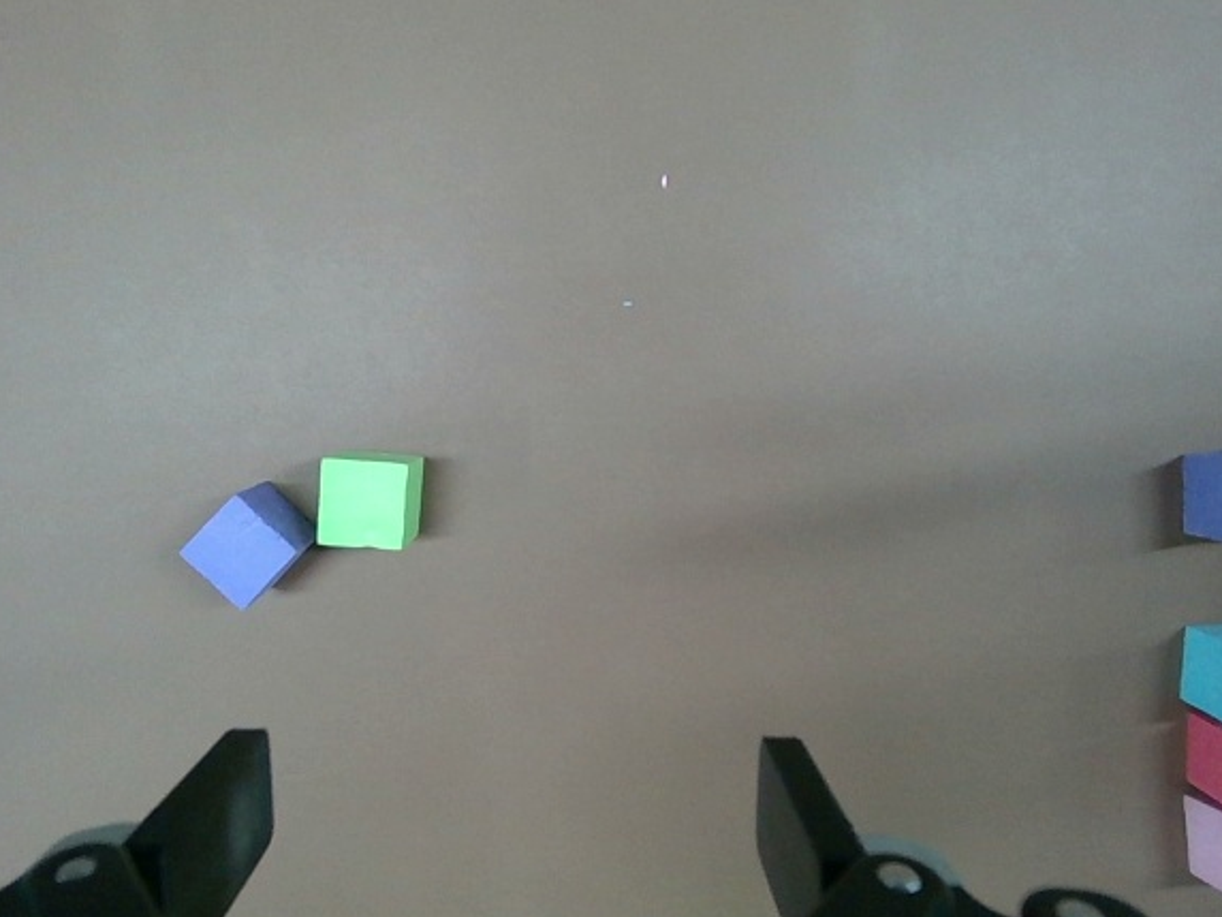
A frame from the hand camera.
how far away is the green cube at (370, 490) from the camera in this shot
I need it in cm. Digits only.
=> 56.8
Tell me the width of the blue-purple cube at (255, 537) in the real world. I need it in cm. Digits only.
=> 7.7
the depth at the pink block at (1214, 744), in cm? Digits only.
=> 63.6
